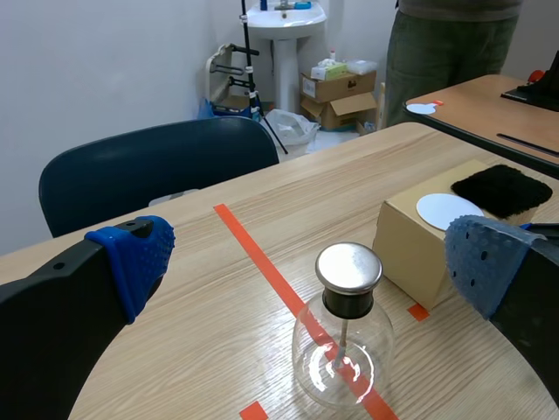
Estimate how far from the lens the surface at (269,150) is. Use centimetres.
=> 70 cm
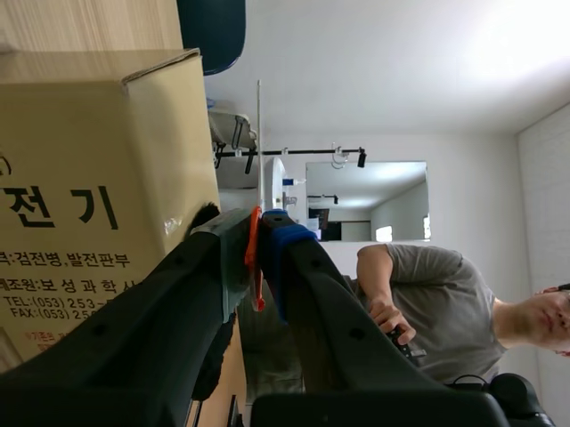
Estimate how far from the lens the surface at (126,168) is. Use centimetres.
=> 13 cm
